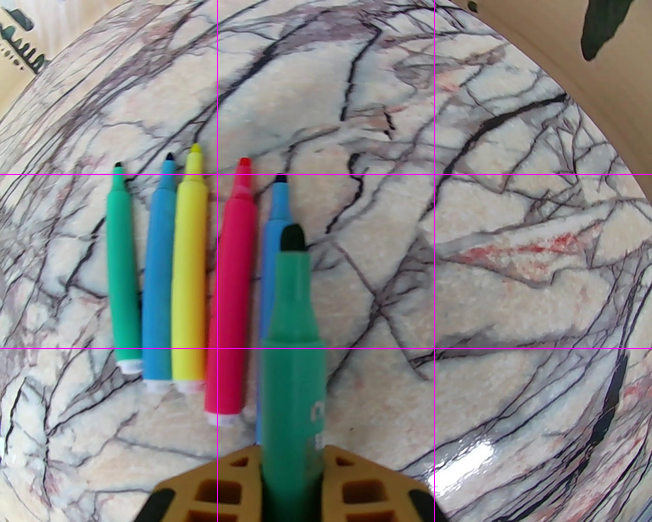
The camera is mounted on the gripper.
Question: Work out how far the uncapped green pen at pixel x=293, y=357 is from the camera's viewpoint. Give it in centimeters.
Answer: 6.8

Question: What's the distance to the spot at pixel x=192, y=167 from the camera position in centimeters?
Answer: 16.4

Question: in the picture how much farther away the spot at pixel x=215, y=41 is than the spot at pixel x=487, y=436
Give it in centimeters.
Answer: 9.1

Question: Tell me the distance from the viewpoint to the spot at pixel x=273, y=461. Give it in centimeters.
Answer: 6.5

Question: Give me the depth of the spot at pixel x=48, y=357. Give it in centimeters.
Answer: 16.9

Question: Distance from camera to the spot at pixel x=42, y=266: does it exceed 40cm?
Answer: Nope.

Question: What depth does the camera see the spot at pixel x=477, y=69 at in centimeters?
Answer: 15.8

